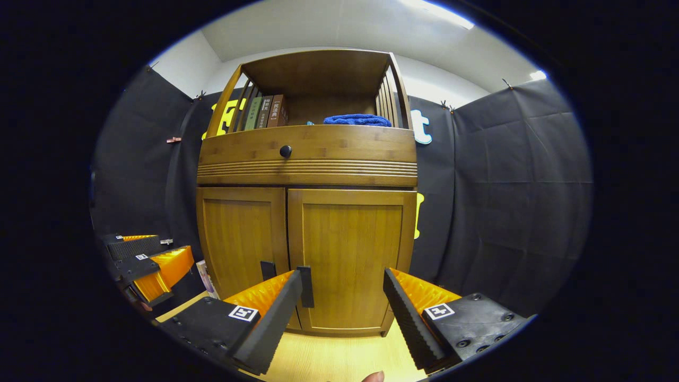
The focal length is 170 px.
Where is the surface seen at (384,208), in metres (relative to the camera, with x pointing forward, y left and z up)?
(0.339, -0.090, -0.030)

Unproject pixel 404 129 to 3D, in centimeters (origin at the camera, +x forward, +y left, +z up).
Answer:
(34.3, -14.5, 16.9)

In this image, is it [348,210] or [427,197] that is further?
[427,197]

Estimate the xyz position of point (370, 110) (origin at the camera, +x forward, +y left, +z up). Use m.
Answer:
(0.798, -0.160, 0.516)

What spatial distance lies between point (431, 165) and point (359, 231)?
990 millimetres

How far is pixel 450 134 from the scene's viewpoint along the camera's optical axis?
0.939 meters

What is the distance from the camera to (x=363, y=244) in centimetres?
33.8

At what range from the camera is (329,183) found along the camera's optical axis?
0.344 m

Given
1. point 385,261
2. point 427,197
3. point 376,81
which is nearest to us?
point 385,261

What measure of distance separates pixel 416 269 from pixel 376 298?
86.3 centimetres

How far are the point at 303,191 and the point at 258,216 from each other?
0.123m

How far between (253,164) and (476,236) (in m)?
1.020

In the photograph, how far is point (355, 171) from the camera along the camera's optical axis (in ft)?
1.126

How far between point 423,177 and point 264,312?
122.2 cm

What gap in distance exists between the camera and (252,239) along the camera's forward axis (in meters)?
0.342

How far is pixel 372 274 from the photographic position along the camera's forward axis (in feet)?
1.103

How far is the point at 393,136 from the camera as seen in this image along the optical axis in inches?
13.50

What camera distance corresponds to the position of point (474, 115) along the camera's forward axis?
2.487ft

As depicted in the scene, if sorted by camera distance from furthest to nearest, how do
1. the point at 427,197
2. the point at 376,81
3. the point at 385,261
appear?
the point at 427,197 > the point at 376,81 > the point at 385,261

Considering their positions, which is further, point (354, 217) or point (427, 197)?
point (427, 197)

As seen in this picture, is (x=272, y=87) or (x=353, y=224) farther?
(x=272, y=87)

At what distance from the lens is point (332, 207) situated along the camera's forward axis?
1.120 ft

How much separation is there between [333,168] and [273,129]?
0.597ft
